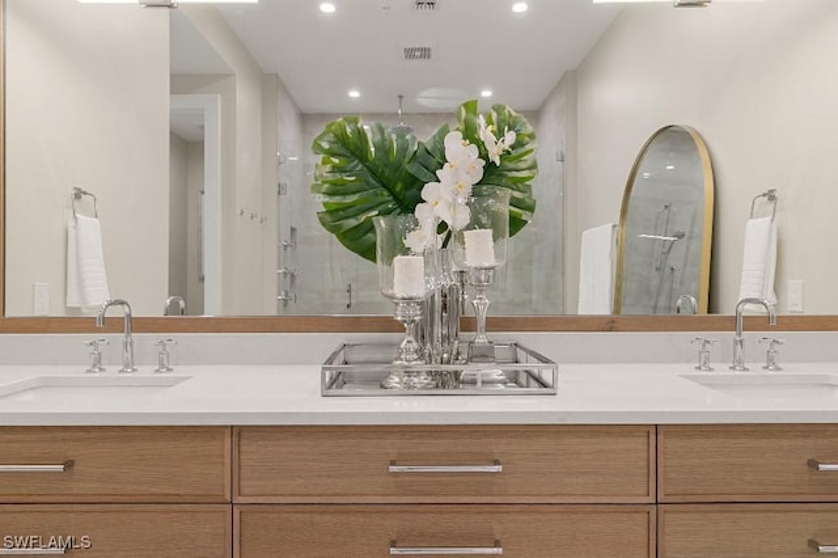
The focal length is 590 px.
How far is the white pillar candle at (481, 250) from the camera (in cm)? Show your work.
Endpoints: (479, 229), (479, 266)
True size ≈ 9.1 cm
Size in pixels = 266 − 229 = 37 px
Depth = focal length × true size / size in pixels = 590 × 9.1 / 37 = 145.1 cm
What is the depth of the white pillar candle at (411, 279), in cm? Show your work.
Endpoints: (409, 255), (409, 298)
True size ≈ 10.1 cm
Size in pixels = 298 − 255 = 43 px
Depth = focal length × true size / size in pixels = 590 × 10.1 / 43 = 138.6 cm
